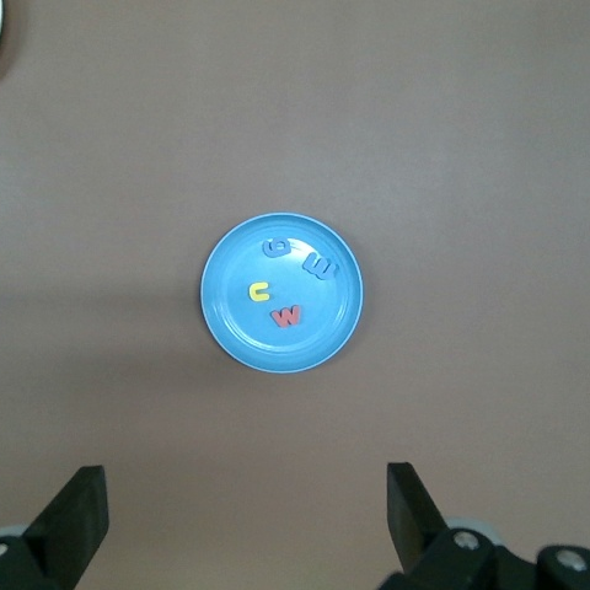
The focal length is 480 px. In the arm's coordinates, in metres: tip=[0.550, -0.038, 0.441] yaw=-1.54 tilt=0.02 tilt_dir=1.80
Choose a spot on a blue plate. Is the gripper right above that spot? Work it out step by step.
Blue plate: at (280, 288)
Spot straight below the gripper: (275, 302)
Error right in the image ~ 0.007 m
Error up in the image ~ 0.018 m
Image right, in the arm's axes = (cos(yaw), sin(yaw)) = (cos(-1.54), sin(-1.54)) = (0.031, -1.000)
Image up, in the arm's axes = (-sin(yaw), cos(yaw)) = (1.000, 0.031)
Move = error right * image right + error up * image up = 0.007 * (0.031, -1.000) + 0.018 * (1.000, 0.031) = (0.018, -0.006) m
Target = tip + move = (0.550, -0.038) + (0.018, -0.006) = (0.568, -0.044) m
Length of the move = sqrt(0.018**2 + (-0.006)**2) = 0.019 m
Lined up (within 0.02 m)? 0.019 < 0.02, so yes
